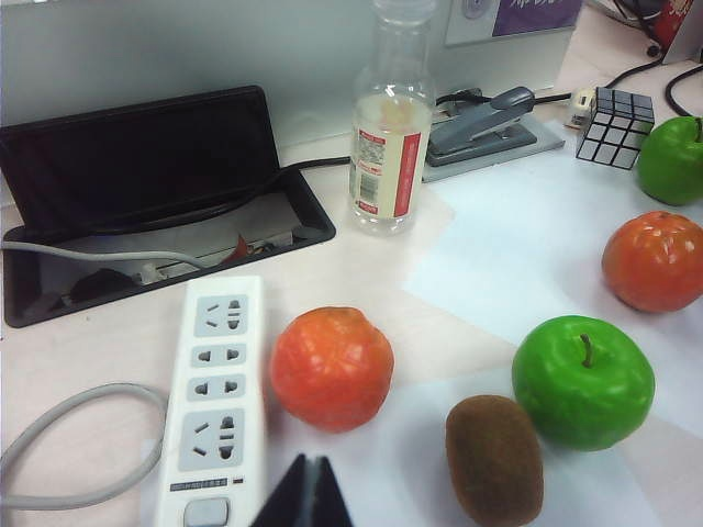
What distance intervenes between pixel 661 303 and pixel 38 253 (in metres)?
0.49

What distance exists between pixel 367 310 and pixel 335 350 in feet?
0.38

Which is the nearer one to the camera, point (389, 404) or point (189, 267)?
point (389, 404)

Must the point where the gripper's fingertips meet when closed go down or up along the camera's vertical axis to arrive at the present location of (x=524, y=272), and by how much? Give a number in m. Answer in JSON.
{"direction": "up", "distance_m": 0.031}

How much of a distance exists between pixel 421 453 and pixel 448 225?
0.721 ft

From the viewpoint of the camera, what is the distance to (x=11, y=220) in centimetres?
43.9

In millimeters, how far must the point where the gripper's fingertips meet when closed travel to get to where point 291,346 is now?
199

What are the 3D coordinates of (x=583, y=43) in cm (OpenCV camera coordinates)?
(33.5, -33.3, 75.4)

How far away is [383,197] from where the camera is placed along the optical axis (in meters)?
0.42

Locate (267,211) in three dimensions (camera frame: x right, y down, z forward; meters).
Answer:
(-0.089, -0.051, 0.475)

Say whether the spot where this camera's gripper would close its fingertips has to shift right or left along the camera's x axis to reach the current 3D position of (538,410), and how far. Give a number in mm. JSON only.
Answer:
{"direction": "right", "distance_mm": 115}

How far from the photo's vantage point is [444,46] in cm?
52.9

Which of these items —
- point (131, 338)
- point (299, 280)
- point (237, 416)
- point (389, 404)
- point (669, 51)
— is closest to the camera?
point (237, 416)

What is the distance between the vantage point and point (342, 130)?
55.6 cm

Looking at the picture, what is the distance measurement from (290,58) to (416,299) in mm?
257

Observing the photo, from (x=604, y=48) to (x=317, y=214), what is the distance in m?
0.56

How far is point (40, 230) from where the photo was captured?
428 millimetres

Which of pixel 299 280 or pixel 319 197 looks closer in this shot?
pixel 299 280

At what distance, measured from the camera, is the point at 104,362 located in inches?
13.77

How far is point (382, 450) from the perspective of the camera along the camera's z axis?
1.045ft

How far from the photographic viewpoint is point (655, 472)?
0.32 meters

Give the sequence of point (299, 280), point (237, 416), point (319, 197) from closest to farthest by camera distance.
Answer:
1. point (237, 416)
2. point (299, 280)
3. point (319, 197)

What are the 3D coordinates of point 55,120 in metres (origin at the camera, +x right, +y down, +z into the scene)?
(-0.251, -0.119, 0.411)

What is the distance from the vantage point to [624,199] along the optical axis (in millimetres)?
504

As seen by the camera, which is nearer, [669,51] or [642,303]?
[642,303]

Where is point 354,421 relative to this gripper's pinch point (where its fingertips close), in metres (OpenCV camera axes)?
(0.005, 0.054, 0.197)

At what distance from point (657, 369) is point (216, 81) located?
1.427 feet
